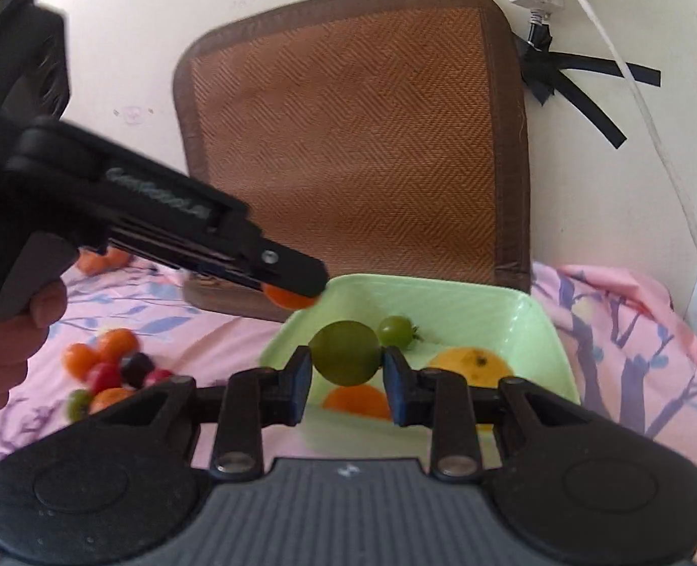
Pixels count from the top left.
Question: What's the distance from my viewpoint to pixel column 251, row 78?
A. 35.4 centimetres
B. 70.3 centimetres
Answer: A

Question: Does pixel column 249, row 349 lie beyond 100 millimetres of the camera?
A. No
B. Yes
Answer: B

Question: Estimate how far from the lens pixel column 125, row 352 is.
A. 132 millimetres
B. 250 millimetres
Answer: B

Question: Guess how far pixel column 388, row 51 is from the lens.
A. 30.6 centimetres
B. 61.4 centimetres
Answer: A

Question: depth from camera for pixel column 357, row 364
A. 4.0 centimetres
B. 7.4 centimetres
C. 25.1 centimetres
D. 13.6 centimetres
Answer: D

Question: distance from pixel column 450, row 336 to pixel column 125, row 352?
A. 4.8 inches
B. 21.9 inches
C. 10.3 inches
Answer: C

